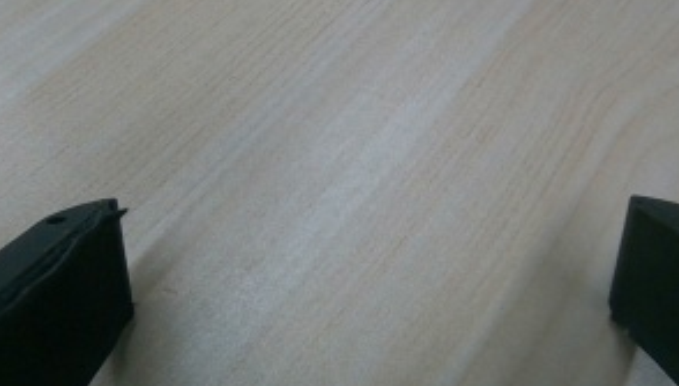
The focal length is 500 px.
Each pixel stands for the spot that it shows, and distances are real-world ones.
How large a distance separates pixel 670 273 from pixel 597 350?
0.101 feet

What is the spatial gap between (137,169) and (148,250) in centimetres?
2.0

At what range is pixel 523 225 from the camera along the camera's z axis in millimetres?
108

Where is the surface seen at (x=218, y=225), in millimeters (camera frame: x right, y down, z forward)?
(-26, 7, 106)

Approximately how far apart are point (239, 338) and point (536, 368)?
5.7 cm

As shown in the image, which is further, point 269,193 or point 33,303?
point 269,193

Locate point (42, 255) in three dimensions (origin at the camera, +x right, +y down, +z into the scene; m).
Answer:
(-0.039, 0.008, 0.066)

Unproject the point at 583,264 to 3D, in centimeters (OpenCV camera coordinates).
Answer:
(5.0, 1.5, 10.5)

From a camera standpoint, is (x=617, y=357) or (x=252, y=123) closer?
(x=617, y=357)

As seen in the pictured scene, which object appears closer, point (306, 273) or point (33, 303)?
point (33, 303)

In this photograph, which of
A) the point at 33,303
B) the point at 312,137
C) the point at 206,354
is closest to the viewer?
the point at 33,303

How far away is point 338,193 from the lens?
110mm

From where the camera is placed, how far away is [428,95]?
0.122 metres

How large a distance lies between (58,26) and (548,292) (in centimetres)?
13.5

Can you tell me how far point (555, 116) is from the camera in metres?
0.120

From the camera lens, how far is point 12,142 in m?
0.114

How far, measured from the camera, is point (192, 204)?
108mm

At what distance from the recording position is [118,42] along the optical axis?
127 mm

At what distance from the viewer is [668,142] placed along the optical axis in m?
0.117

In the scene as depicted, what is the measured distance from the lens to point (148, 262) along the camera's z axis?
0.103m

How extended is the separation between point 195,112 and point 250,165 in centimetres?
2.0

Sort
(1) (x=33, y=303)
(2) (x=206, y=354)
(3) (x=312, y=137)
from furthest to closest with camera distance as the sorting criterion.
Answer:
1. (3) (x=312, y=137)
2. (2) (x=206, y=354)
3. (1) (x=33, y=303)
